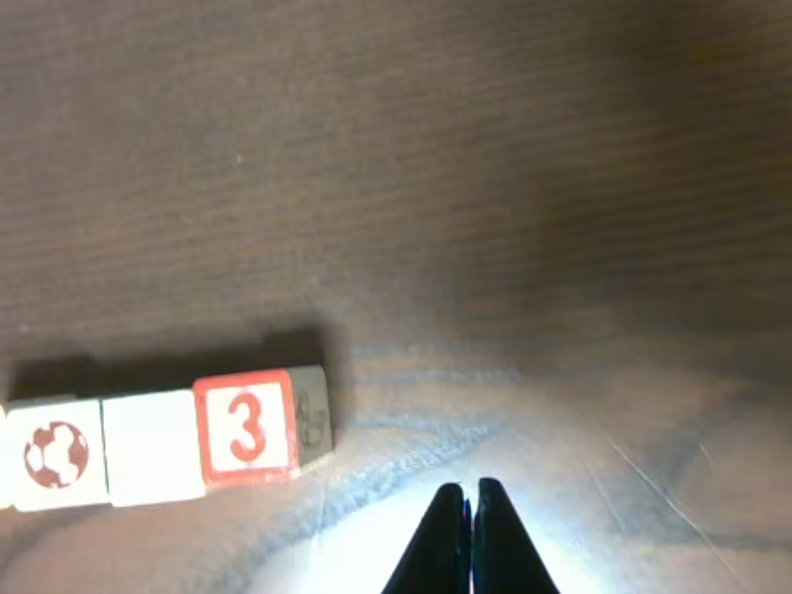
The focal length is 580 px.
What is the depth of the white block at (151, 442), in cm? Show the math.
Real span ~ 3.1 cm
Opposite edges: (147, 395), (158, 502)
Apparent span = sqrt((158 - 147)**2 + (502 - 395)**2) = 108 px
Distance from the camera = focal length * real span / apparent span = 580 * 3.1 / 108 = 16.6 cm
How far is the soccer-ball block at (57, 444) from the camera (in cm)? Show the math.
Real span ~ 1.9 cm
Opposite edges: (57, 421), (57, 487)
Apparent span = 487 - 421 = 66 px
Distance from the camera = focal length * real span / apparent span = 580 * 1.9 / 66 = 16.7 cm
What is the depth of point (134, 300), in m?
0.201
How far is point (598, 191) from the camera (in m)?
0.185
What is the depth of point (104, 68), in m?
0.206
